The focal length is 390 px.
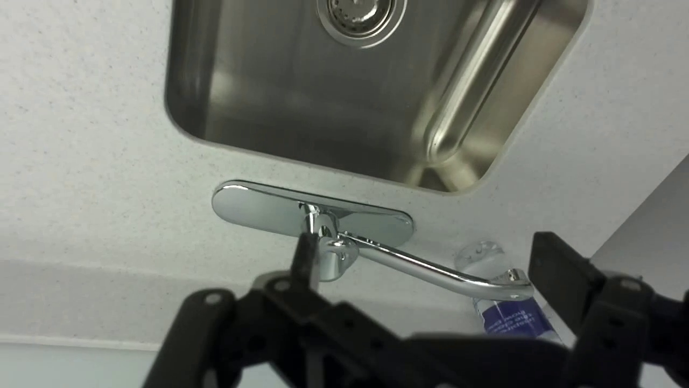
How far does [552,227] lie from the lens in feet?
1.872

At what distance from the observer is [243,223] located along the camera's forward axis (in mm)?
472

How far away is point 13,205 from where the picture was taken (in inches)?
16.73

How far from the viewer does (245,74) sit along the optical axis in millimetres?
531

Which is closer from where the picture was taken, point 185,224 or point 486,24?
point 185,224

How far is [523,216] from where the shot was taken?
1.802 feet

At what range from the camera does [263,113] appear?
1.843 ft

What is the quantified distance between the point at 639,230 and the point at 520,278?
346 mm

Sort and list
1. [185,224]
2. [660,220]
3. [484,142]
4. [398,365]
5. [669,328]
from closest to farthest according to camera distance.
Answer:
[398,365] → [669,328] → [185,224] → [484,142] → [660,220]

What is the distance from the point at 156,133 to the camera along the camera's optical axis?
0.400 metres

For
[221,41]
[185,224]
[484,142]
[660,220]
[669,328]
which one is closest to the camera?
[669,328]

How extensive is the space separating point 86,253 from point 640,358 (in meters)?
0.543

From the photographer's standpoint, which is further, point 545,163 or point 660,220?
point 660,220

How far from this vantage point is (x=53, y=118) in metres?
0.377

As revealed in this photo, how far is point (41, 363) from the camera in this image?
401 millimetres

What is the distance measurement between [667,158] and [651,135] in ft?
0.183

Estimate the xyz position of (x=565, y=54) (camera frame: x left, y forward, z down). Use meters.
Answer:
(-0.231, 0.416, -0.148)

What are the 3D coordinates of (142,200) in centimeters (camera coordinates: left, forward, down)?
(22.9, 44.3, 0.7)

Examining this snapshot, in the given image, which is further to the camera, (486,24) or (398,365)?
(486,24)

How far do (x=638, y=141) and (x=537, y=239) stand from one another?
0.452m

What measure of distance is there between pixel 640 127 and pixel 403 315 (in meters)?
0.399

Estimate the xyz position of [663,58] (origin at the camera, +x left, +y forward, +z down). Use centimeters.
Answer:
(-34.4, 42.9, -14.8)

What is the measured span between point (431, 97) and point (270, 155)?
275mm
